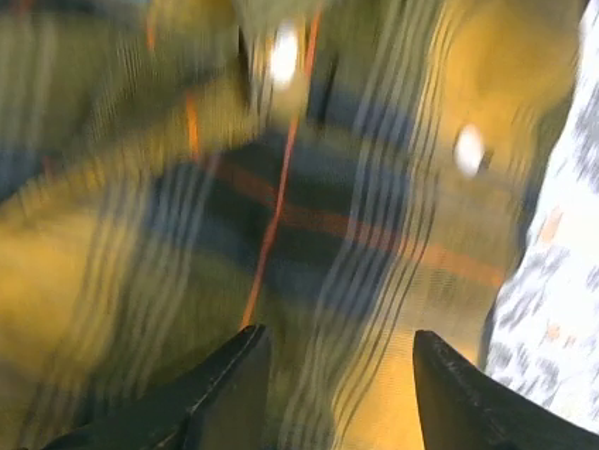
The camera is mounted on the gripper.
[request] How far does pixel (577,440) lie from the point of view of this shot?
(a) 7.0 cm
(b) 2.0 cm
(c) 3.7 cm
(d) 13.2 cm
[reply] (a)
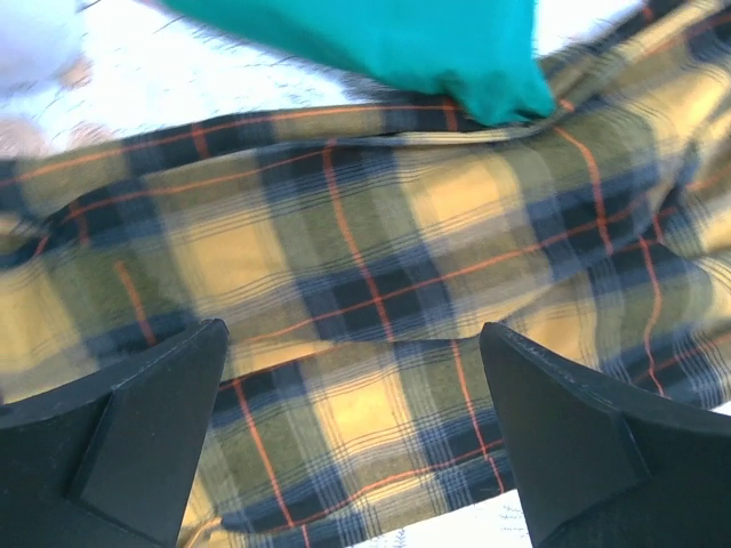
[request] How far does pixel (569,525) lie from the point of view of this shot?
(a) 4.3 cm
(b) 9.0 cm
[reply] (b)
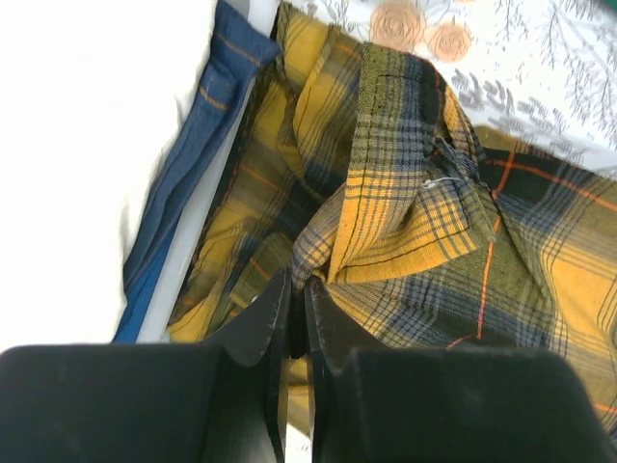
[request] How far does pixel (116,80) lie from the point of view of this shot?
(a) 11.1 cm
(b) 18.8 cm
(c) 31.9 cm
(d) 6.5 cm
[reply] (b)
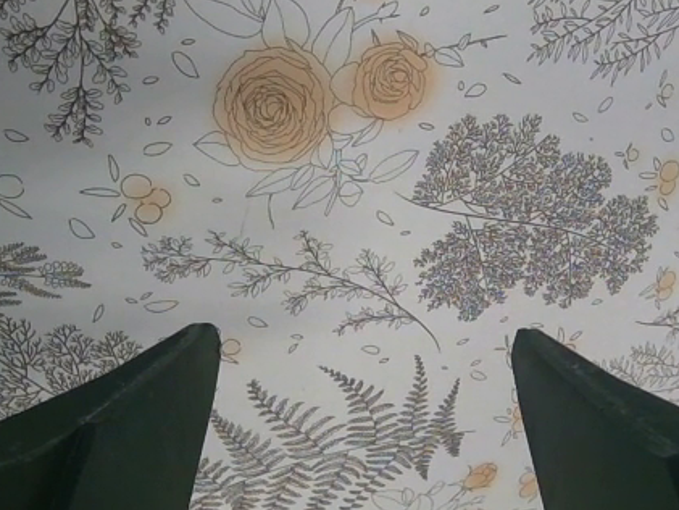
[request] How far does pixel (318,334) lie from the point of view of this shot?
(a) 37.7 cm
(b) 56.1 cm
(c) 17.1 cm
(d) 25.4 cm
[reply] (d)
